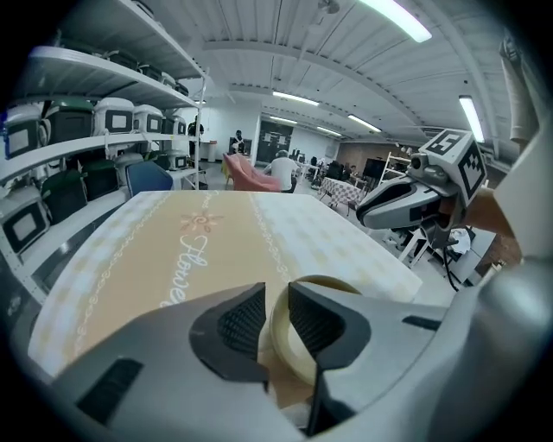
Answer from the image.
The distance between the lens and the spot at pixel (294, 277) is 8.4in.
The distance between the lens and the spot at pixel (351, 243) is 13.5in.
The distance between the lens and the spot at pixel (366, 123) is 122.5in.
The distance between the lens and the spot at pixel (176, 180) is 70.9in.
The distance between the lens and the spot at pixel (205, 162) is 190.2in.
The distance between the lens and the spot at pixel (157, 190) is 32.1in.
